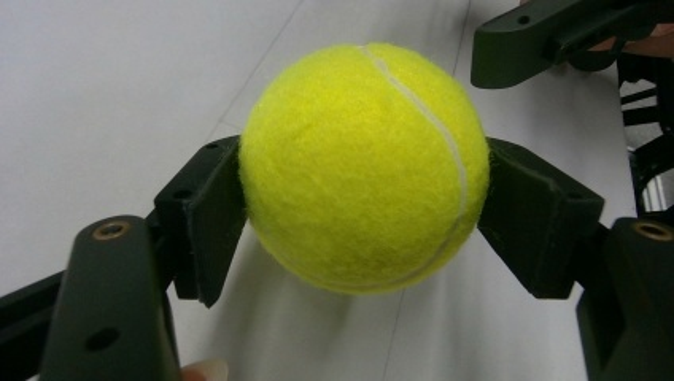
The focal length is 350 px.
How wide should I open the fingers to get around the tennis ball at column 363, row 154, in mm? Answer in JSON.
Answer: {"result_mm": 53}
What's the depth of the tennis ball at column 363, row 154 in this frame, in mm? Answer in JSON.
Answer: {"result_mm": 61}
